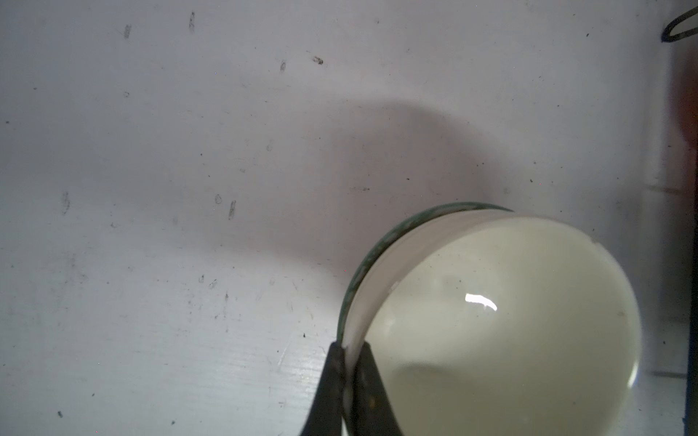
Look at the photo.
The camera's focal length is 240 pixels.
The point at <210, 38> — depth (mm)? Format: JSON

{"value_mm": 161}

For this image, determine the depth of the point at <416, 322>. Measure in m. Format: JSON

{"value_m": 0.14}

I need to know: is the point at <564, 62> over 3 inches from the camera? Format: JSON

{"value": true}

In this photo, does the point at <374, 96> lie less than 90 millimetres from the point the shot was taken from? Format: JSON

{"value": false}

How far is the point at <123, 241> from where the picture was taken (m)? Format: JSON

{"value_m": 0.15}

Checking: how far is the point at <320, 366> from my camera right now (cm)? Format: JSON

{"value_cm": 16}

